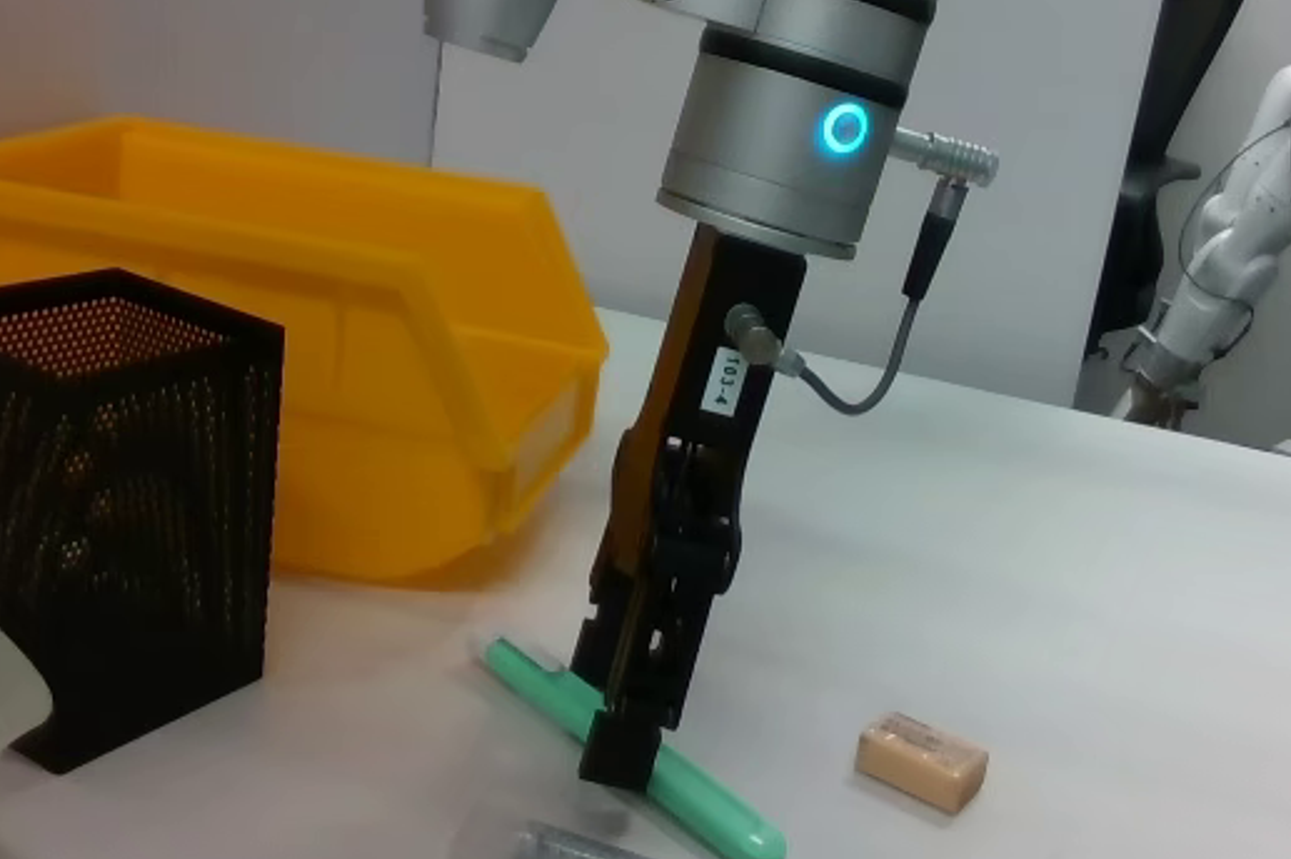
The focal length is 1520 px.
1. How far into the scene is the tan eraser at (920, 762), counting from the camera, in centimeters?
Close to 43.4 cm.
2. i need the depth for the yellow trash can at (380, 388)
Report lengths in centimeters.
About 48.9 cm from the camera.
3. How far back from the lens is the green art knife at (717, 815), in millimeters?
About 402 mm from the camera.
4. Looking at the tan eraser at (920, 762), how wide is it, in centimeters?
I'd put it at 2.1 cm.
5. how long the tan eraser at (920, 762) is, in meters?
I make the tan eraser at (920, 762) about 0.036 m.
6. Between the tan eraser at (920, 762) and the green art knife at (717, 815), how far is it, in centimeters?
Best guess: 6.7 cm.
